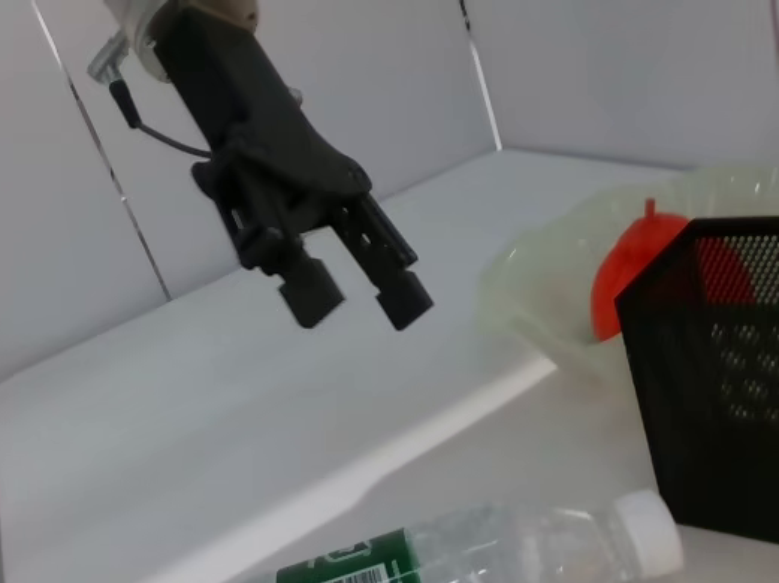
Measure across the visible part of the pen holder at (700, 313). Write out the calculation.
True span ≈ 13.1 cm
Edges: (698, 220), (698, 526)
Span in pixels = 526 - 220 = 306 px
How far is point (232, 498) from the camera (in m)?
0.546
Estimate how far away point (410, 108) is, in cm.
98.2
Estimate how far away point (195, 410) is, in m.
0.680
